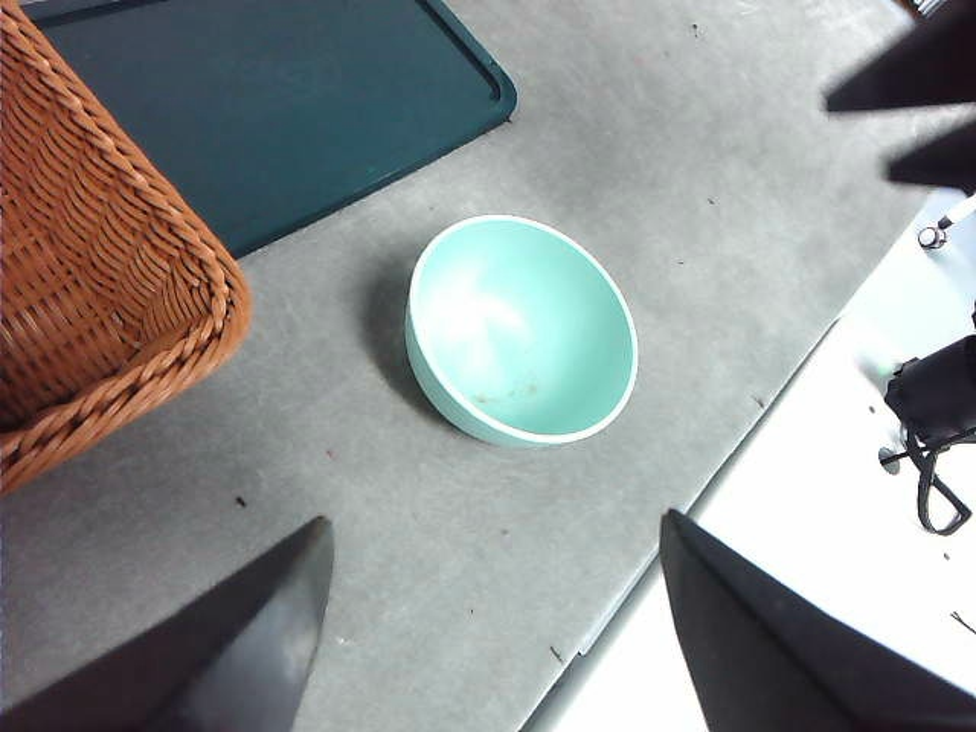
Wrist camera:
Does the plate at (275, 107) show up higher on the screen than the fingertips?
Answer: Yes.
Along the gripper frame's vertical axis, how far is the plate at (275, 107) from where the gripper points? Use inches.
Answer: Move 2.8 inches up.
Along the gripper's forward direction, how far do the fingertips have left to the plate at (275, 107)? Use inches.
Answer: 12.0 inches in the pointing direction.
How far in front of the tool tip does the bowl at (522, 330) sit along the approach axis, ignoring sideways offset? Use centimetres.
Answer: Estimated 27.2 centimetres.
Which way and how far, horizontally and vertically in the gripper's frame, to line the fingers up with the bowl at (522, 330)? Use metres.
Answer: Go 0.012 metres right and 0.047 metres down.
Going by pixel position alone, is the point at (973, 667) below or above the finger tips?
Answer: The point at (973, 667) appears below the finger tips in the picture.
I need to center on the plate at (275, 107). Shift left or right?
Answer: For the plate at (275, 107), it's left.
